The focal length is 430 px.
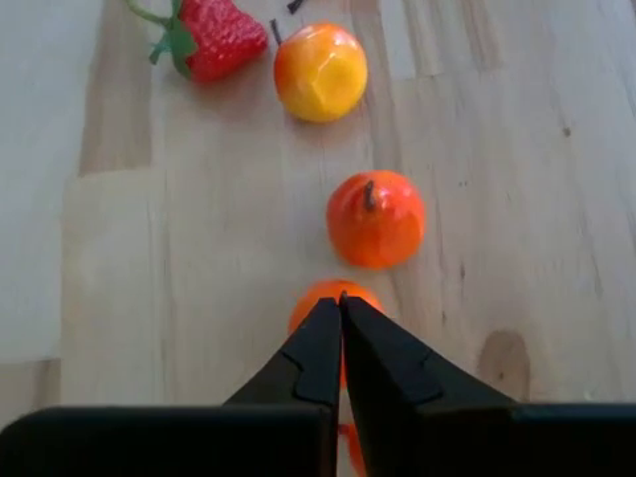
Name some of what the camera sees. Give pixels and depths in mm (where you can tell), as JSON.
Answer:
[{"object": "stem", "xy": [370, 195], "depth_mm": 123}, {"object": "orange pear-shaped fruit", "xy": [329, 294]}, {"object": "strawberry", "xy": [210, 39], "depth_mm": 143}]

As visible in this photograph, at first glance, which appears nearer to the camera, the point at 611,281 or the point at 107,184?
the point at 611,281

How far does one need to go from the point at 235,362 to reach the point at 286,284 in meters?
0.03

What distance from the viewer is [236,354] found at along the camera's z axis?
149 mm

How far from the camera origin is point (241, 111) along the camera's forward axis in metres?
0.16

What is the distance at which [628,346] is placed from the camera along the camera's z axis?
0.14 meters

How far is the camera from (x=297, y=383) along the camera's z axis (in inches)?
2.47

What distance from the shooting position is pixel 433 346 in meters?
0.14

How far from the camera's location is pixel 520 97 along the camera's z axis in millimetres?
154

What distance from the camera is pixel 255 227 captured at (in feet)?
0.51

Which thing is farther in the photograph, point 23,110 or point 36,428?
point 23,110

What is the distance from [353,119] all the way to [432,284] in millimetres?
66

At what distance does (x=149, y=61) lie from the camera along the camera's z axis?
17.3 cm

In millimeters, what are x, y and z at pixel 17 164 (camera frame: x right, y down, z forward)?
(-123, -30, 171)

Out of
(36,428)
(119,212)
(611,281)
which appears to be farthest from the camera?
(119,212)

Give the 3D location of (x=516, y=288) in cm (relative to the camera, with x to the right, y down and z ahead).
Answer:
(6.6, 1.7, 14.4)

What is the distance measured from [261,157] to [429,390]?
0.12 metres
